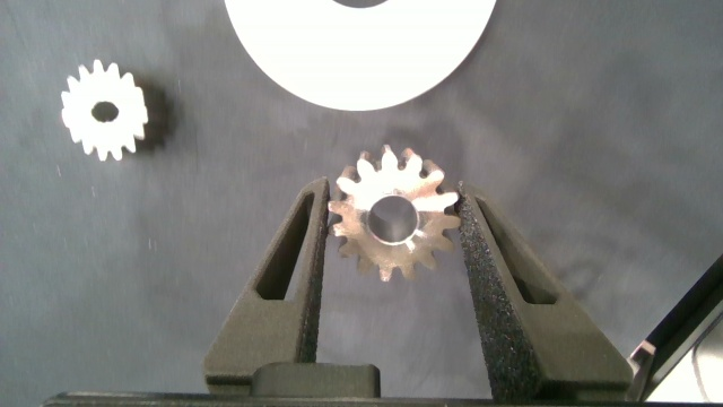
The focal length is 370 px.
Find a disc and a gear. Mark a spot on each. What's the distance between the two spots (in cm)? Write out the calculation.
Disc: at (357, 58), depth ≈ 18.0 cm
Gear: at (104, 105), depth ≈ 17.5 cm
Gap across the image ≈ 12.4 cm
Depth gap = 18.0 - 17.5 = 0.5 cm
Straight-line distance = √(gap across the image² + depth gap²) = √(12.4² + 0.5²) = 12.4 cm
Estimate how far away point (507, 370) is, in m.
0.079
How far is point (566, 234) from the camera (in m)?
0.199
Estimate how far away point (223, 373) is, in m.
0.063
